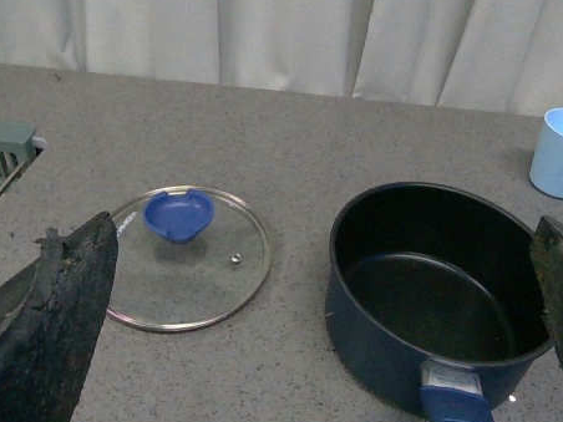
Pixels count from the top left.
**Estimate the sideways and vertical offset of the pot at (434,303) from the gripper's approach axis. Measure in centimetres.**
The gripper should go 13 cm right and 27 cm down.

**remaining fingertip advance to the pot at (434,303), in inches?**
9 in or so.

